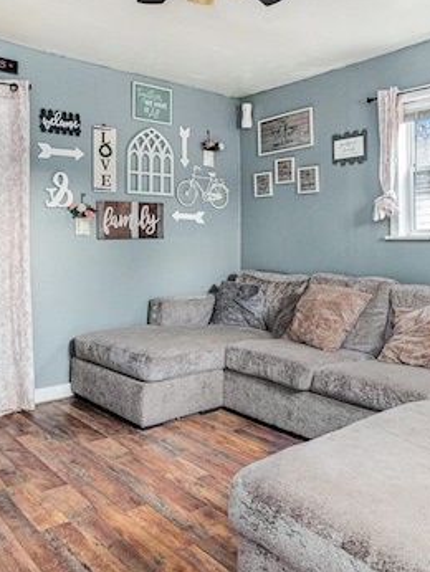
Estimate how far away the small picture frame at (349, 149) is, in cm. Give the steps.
Edge pixels: (331, 147), (366, 147)
Real size ≈ 27.5 cm
Size in pixels = 366 − 331 = 35 px
Focal length ≈ 520 px
Depth = focal length × real size ÷ size in pixels = 520 × 27.5 ÷ 35 = 408.6 cm
